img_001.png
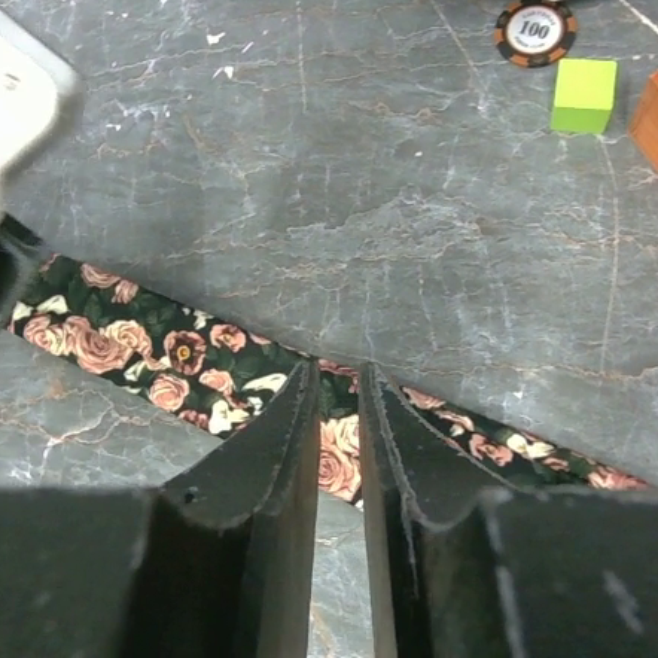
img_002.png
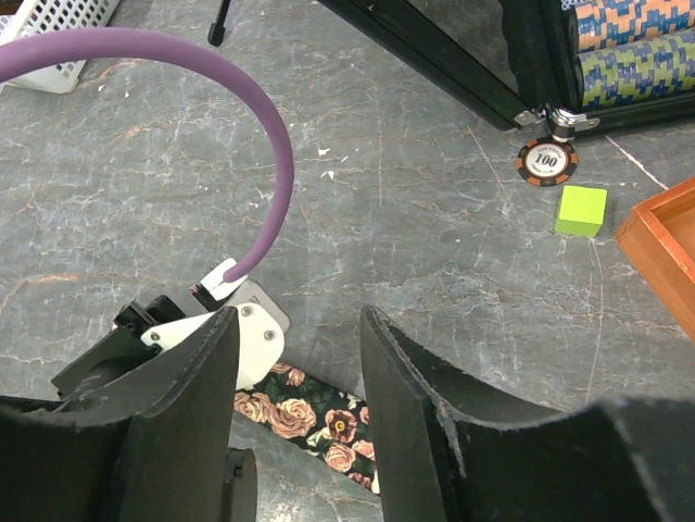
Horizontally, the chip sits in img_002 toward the right.
